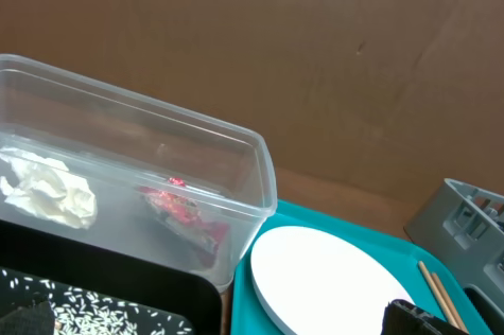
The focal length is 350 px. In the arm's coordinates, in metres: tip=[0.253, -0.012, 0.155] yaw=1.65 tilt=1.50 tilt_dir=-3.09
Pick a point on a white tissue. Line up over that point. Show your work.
White tissue: pixel (52, 195)
Spot straight below the gripper: below the image
Gap right in the image ≈ -0.105 m
Gap up in the image ≈ 0.169 m
Image right, in the arm's axes = (cos(yaw), sin(yaw)) = (cos(1.65), sin(1.65)) = (-0.079, 0.997)
Image up, in the arm's axes = (-sin(yaw), cos(yaw)) = (-0.997, -0.079)
Move = gap right × image right + gap up × image up = -0.105 × (-0.079, 0.997) + 0.169 × (-0.997, -0.079) = (-0.160, -0.118) m
New position = tip + move = (0.253, -0.012) + (-0.160, -0.118) = (0.093, -0.130) m
Length of the move = √((-0.160)² + (-0.118)²) = 0.199 m
Lined up before moving (within 0.02 m)? 0.199 ≥ 0.02, so no
